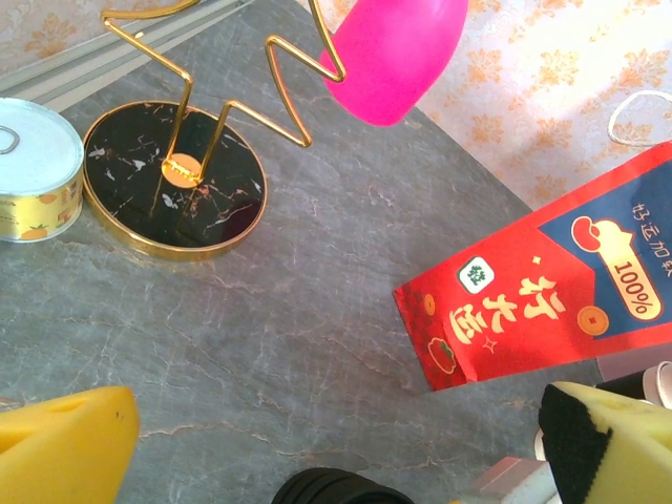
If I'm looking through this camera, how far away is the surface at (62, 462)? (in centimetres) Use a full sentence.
The surface at (62, 462) appears at a camera distance of 7.2cm.
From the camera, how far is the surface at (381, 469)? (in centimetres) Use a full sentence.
The camera sees the surface at (381, 469) at a depth of 35.1cm.
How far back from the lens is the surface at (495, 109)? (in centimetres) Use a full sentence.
The range from the camera to the surface at (495, 109) is 61.5cm.
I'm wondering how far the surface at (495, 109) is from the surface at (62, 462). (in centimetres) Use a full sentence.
The distance separating the surface at (62, 462) and the surface at (495, 109) is roughly 66.7cm.
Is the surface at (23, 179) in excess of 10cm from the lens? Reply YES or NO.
YES.
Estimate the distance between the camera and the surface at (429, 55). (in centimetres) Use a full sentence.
From the viewpoint of this photo, the surface at (429, 55) is 27.3cm away.
